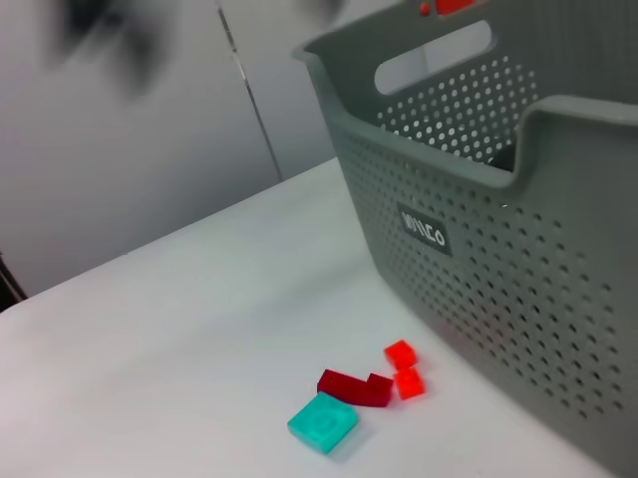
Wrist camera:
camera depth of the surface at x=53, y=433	46 cm
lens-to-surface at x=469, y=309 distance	33 cm
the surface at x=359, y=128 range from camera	35 cm
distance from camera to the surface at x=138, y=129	77 cm
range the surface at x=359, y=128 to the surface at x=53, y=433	33 cm
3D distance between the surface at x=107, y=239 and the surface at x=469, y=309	62 cm
